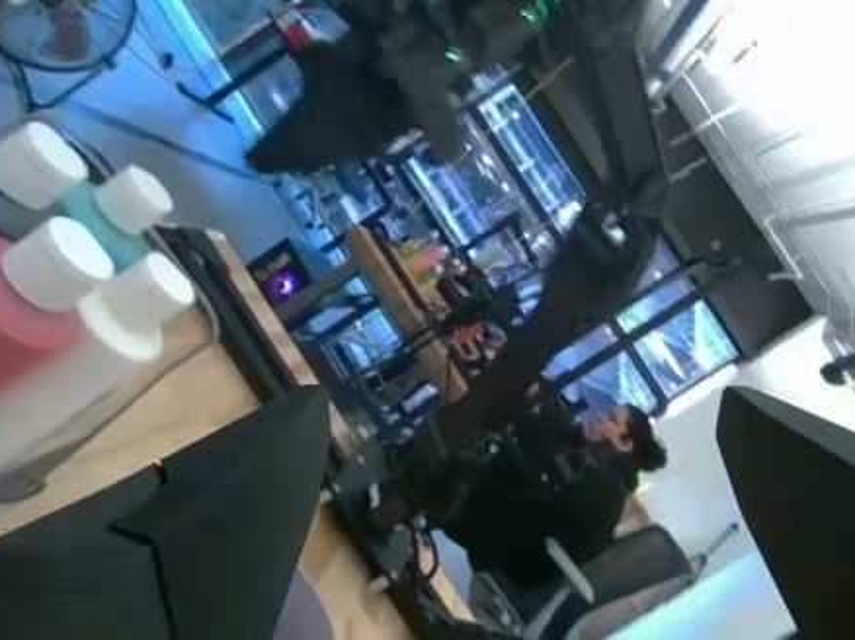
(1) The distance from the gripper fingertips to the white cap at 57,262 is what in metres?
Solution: 0.187 metres
